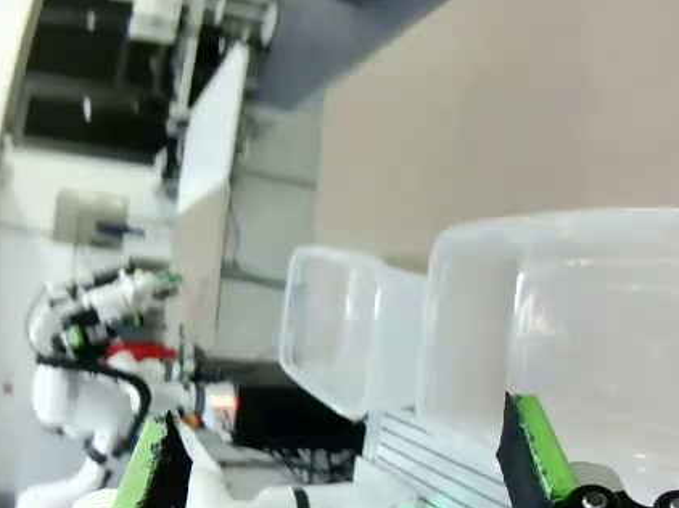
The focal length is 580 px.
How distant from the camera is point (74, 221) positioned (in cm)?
479.8

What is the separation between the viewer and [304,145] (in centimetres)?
218.8

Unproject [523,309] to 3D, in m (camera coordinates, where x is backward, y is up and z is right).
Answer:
(-0.599, -0.058, 0.196)

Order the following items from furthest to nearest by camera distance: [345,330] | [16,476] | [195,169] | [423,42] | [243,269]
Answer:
[16,476] → [195,169] → [243,269] → [345,330] → [423,42]

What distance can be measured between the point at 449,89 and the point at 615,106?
308 millimetres

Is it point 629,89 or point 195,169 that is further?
point 195,169

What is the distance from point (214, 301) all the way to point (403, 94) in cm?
134.8

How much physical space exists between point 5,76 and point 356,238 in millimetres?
4681

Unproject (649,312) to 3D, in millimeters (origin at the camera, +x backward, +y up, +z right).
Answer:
(-449, -47, 264)

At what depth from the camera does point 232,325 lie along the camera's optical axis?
2.176 m

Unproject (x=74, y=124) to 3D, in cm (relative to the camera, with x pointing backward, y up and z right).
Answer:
(-490.1, 120.8, -241.2)

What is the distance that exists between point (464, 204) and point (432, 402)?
26.8cm

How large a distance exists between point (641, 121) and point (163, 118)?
523.7 centimetres

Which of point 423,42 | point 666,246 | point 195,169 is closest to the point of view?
point 666,246

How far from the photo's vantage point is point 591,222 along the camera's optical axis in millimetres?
430

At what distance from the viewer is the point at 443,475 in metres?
0.909

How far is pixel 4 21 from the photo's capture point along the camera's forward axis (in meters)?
4.282

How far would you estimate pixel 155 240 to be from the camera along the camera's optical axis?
16.690ft

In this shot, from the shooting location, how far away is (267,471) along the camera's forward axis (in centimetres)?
274.9

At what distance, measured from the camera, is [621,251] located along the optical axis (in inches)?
19.07

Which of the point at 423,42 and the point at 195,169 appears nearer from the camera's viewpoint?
the point at 423,42

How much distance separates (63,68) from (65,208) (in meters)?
1.331

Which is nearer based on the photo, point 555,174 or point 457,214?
point 555,174
